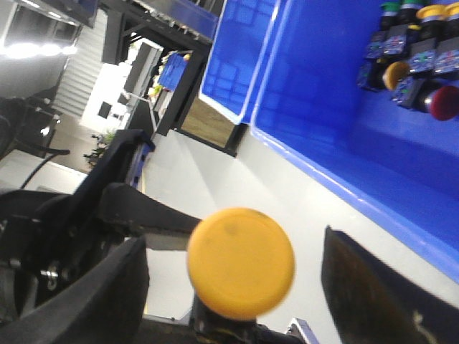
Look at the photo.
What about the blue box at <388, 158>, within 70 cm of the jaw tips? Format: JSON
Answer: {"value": true}
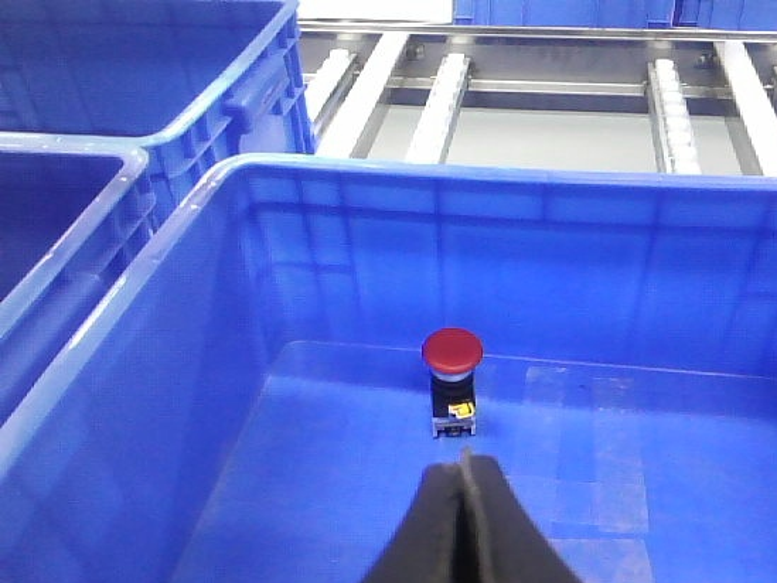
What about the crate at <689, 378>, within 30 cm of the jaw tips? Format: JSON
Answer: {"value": false}
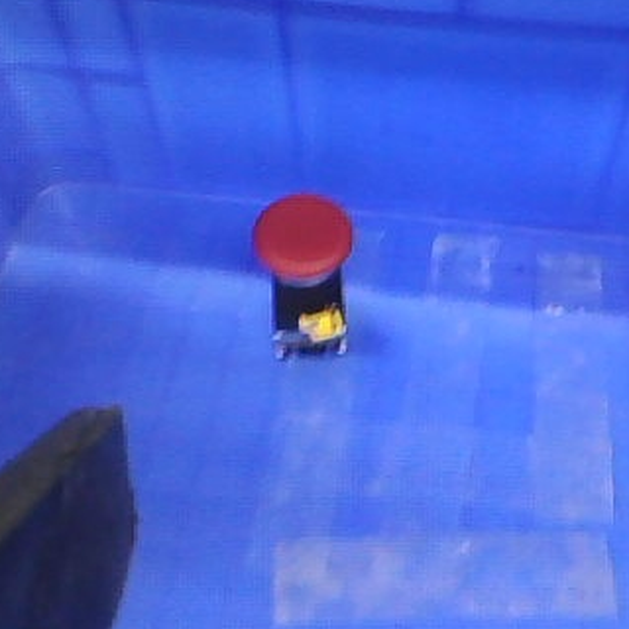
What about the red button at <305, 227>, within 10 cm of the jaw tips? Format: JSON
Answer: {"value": false}
